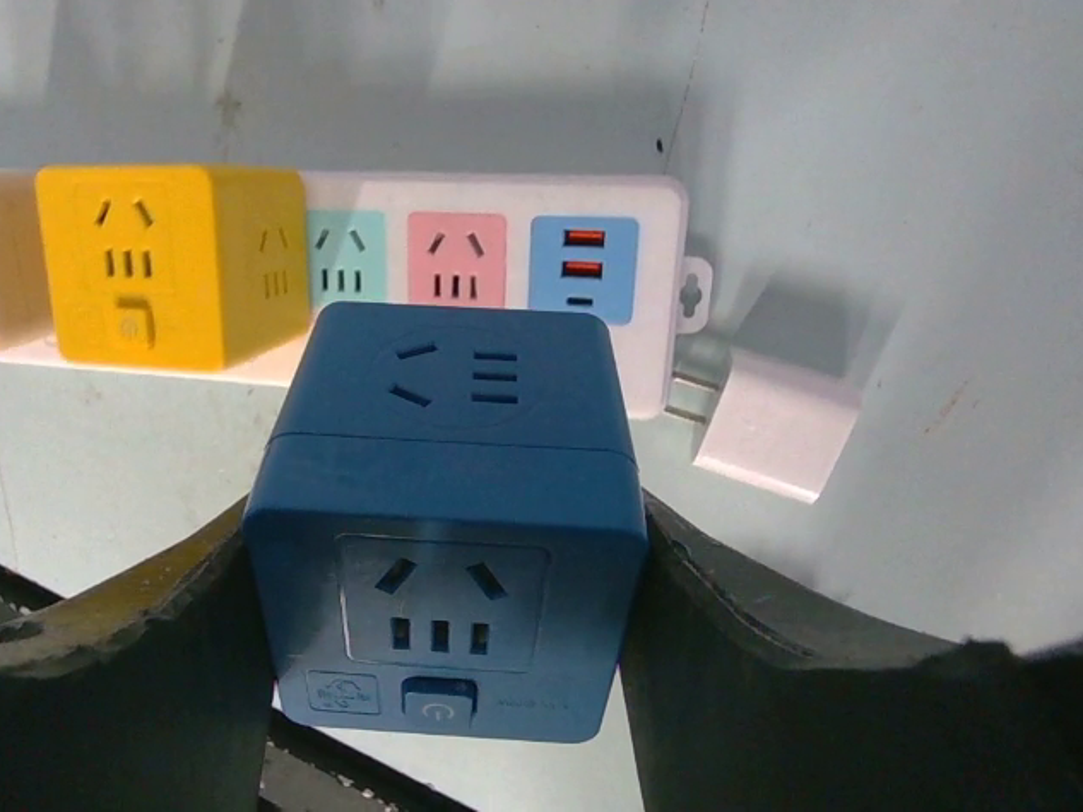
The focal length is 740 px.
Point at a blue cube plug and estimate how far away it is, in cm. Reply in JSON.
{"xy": [445, 522], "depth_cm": 10.0}
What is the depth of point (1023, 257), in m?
0.231
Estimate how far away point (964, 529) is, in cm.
26.1
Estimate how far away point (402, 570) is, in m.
0.106
